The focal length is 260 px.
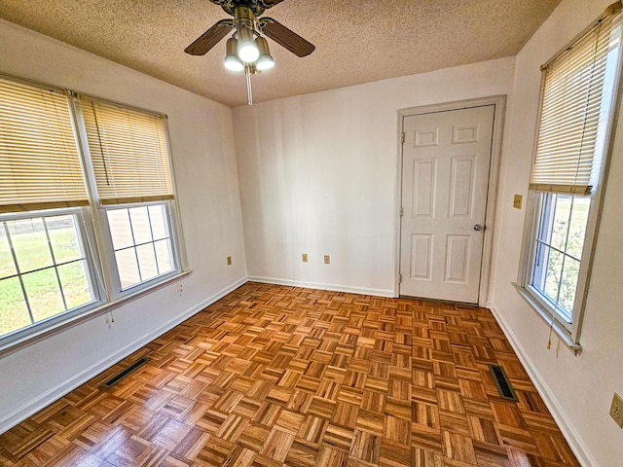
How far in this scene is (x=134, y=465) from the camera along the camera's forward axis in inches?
51.6

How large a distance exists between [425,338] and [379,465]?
4.01 feet

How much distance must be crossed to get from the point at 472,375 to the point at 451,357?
7.7 inches

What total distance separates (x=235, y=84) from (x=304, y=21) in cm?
120

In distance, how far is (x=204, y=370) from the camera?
1.99 m

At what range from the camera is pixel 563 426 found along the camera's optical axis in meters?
1.38

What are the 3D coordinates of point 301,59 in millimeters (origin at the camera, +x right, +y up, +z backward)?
(-85, 1437, -2137)

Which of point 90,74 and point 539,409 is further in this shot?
point 90,74

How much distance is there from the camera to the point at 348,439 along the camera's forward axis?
1.40 metres

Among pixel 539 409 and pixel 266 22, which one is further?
pixel 539 409

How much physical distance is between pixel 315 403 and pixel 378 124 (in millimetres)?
2591

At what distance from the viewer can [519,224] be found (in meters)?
2.10

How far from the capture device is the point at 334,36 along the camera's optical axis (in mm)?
1804

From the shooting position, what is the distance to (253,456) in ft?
4.36

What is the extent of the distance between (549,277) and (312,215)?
7.38 feet

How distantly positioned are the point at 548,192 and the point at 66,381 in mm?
3466

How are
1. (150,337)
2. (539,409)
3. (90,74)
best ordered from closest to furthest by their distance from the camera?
(539,409) → (90,74) → (150,337)

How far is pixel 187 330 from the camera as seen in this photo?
101 inches

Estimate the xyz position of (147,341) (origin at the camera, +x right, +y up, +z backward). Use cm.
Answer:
(-150, -99, -236)

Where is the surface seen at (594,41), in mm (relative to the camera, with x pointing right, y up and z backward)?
(1379, 938, -1260)

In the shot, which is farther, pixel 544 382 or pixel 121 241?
pixel 121 241

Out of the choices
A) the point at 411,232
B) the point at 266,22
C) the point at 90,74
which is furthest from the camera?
the point at 411,232

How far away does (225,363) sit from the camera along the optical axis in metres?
2.06
